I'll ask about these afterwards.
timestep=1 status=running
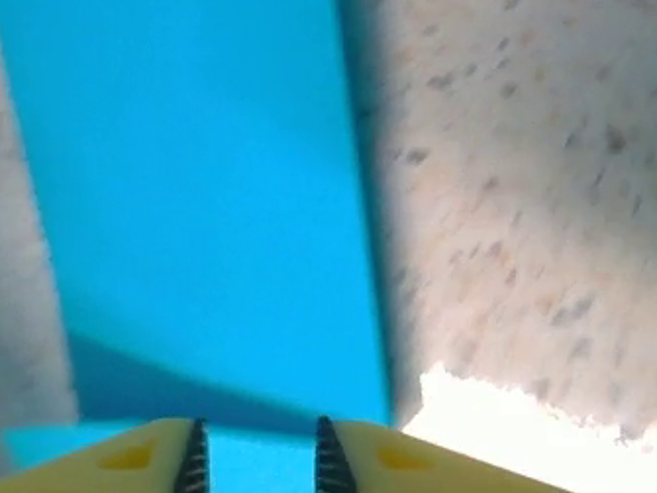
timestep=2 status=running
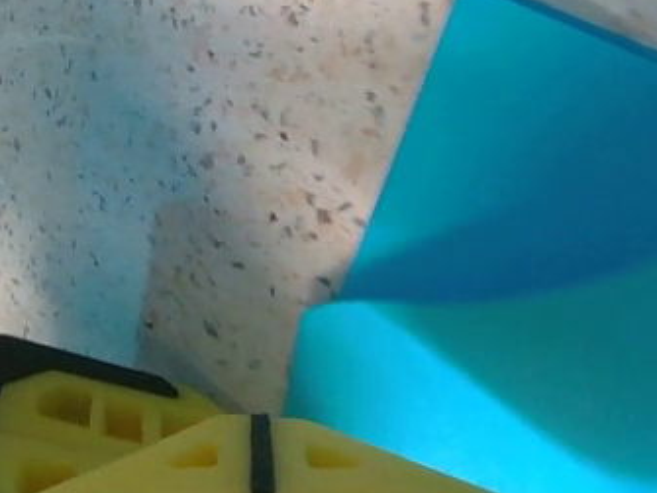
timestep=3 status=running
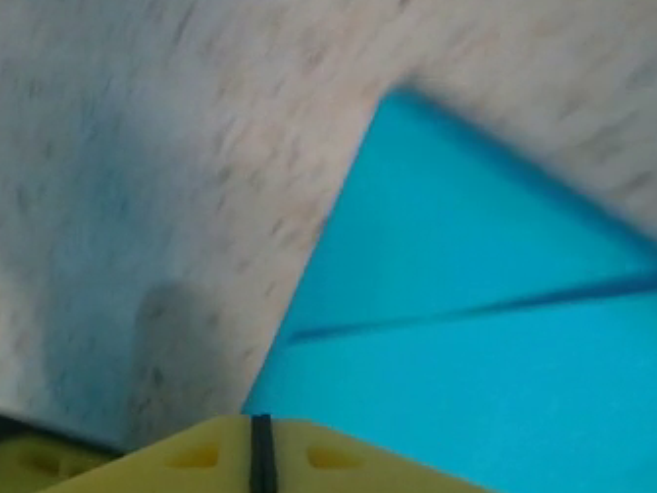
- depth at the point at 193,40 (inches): 7
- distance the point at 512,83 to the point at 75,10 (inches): 5
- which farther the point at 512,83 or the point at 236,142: point at 236,142
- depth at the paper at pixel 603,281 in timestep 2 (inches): 4
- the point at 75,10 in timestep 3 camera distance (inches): 8
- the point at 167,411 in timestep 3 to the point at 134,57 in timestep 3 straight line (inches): 4
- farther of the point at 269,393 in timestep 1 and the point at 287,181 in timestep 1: point at 269,393 in timestep 1
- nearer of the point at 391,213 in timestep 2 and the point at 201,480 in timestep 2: point at 201,480 in timestep 2
